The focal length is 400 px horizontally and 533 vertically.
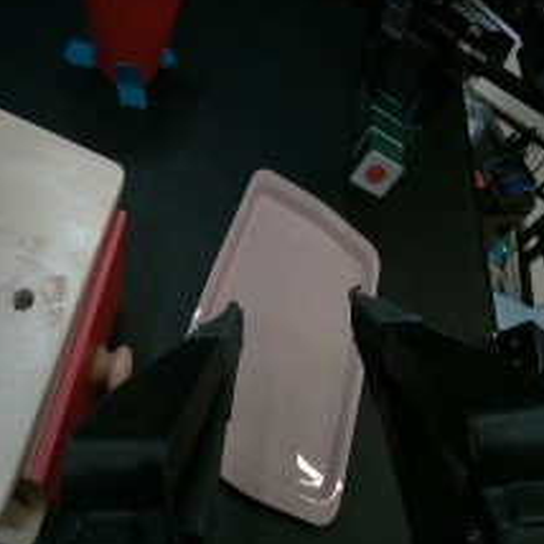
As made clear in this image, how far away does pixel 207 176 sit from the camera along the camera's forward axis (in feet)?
1.351

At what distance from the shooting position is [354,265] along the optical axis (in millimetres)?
435

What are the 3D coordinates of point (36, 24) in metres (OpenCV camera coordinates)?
(-0.241, -0.191, 0.404)

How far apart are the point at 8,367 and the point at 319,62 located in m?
0.477

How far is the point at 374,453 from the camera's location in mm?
368

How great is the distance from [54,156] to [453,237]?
0.468 metres

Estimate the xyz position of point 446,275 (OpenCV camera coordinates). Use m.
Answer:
(0.216, 0.004, 0.489)

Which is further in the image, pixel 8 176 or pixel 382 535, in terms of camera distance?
pixel 382 535

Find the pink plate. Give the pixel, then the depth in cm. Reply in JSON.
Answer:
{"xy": [285, 359], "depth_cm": 36.9}

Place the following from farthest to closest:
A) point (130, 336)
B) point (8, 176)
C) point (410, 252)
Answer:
point (410, 252), point (130, 336), point (8, 176)

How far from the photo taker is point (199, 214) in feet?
1.288

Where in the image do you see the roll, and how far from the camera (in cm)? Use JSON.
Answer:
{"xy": [380, 161], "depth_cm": 40.2}

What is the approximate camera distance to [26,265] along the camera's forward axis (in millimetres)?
204

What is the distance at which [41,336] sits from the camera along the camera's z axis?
0.194 m

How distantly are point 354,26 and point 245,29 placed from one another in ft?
0.638

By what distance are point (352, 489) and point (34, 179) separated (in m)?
0.298

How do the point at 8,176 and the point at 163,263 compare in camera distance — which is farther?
the point at 163,263

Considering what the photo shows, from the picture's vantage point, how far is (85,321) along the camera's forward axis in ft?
0.707

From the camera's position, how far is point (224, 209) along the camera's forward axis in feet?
1.330
